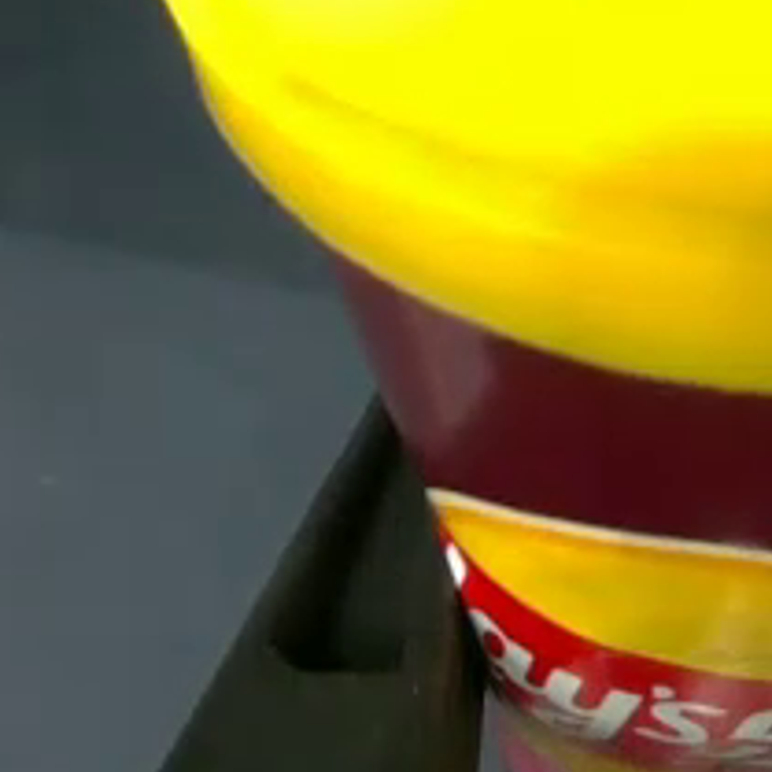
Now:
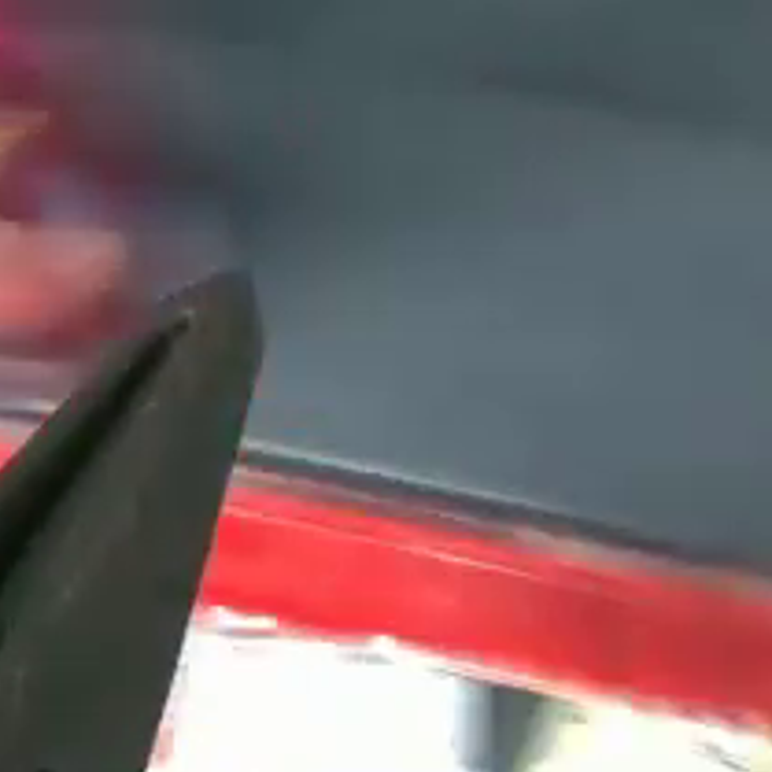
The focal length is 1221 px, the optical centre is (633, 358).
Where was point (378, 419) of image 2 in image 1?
out of view
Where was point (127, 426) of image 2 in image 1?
on the gripper
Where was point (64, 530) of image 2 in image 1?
on the gripper
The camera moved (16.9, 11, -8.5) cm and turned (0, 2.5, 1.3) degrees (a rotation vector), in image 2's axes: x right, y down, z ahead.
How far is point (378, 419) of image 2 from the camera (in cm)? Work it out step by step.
In image 1: out of view, so can't triangulate
Estimated depth ≈ 29.9 cm
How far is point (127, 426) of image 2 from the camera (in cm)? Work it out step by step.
In image 1: it moves with the camera, so can't triangulate
Estimated depth ≈ 9.9 cm
